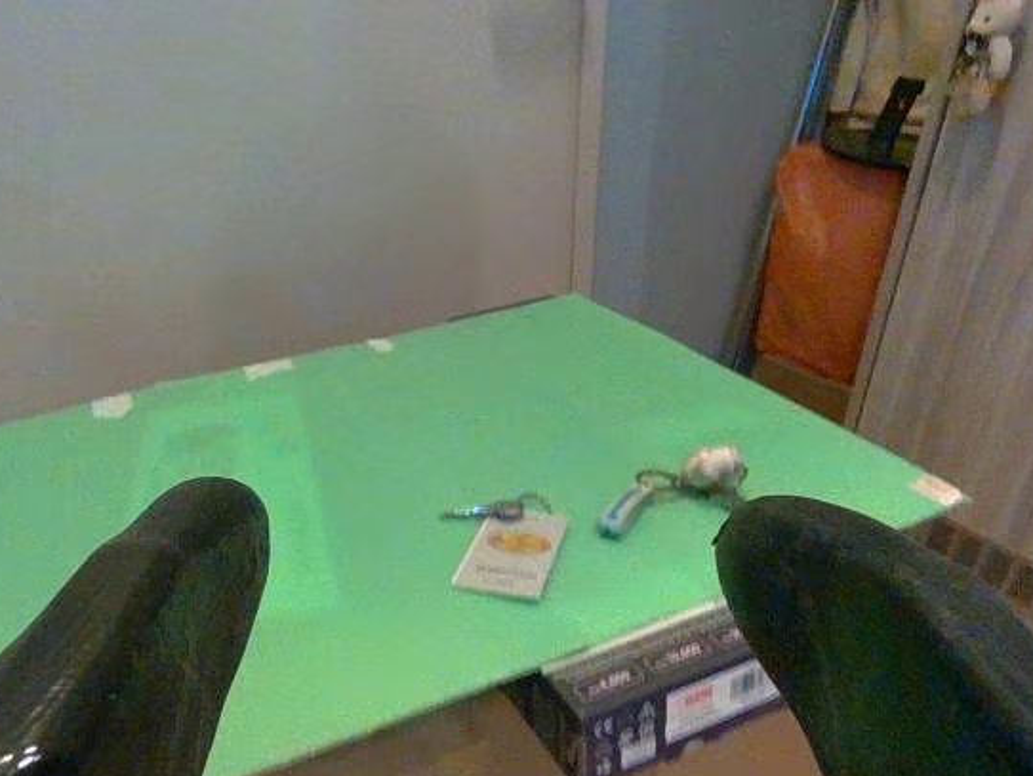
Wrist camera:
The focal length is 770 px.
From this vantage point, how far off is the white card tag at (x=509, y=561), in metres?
Its depth is about 0.456 metres.
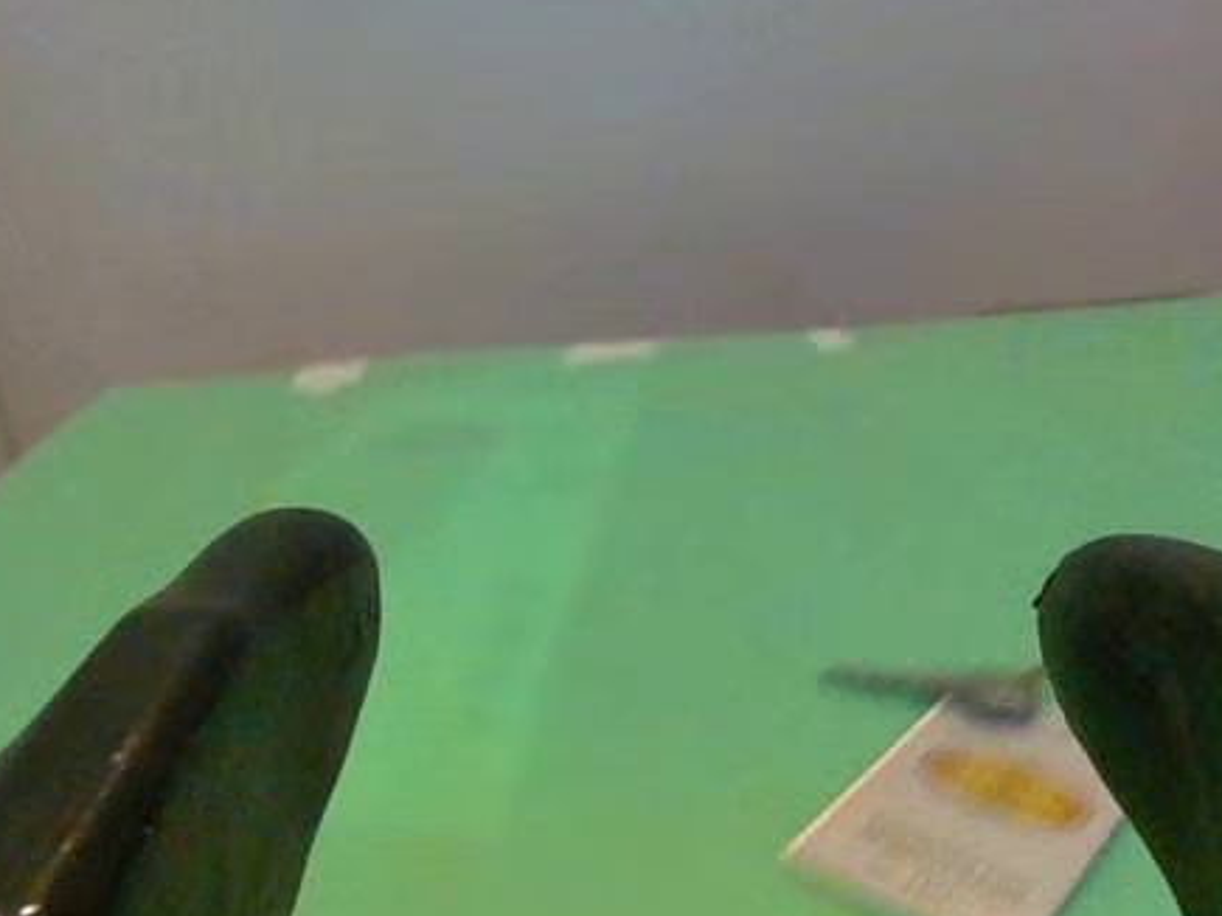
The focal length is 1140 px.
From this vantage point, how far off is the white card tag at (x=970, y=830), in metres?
Its depth is about 0.242 metres.
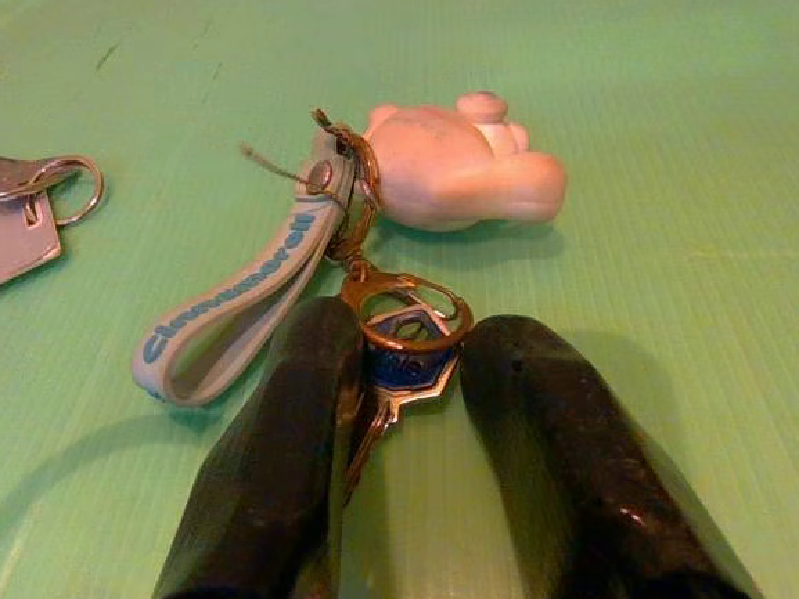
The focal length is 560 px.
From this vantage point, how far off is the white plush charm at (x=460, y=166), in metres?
Its depth is about 0.105 metres.
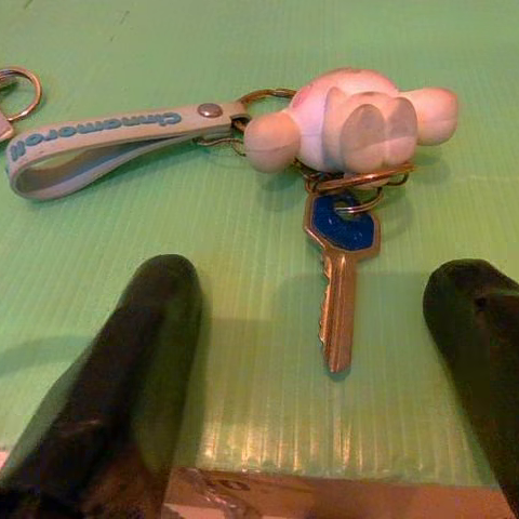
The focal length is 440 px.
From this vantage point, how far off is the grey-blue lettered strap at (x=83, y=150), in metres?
Its depth is about 0.122 metres.
